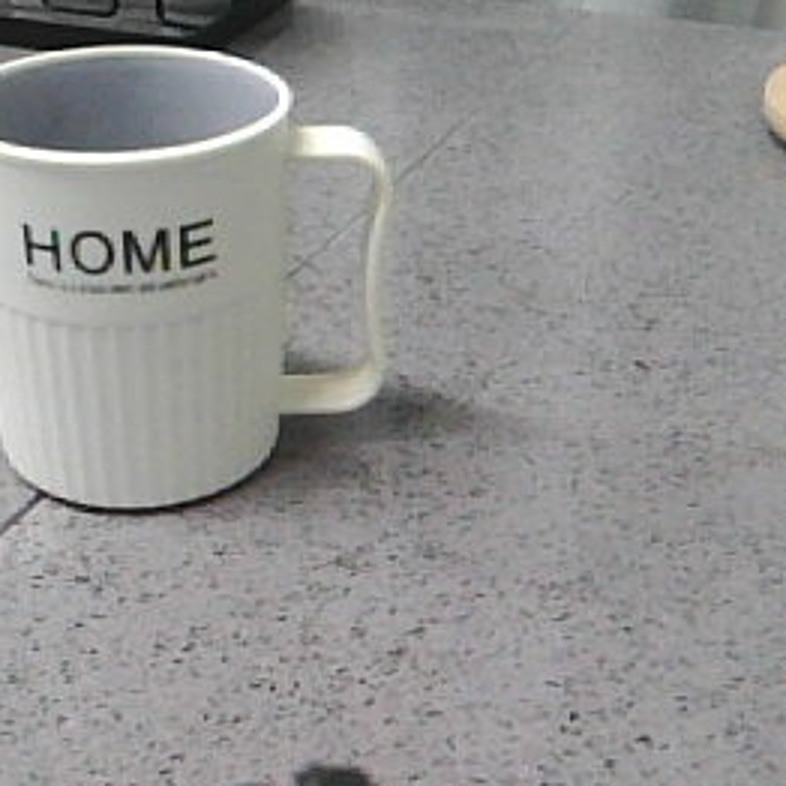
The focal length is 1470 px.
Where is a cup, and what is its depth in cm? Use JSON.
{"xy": [121, 166], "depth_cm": 32.2}
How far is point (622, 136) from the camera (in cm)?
59.9
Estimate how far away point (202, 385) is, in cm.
36.0
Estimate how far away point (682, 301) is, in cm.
47.6
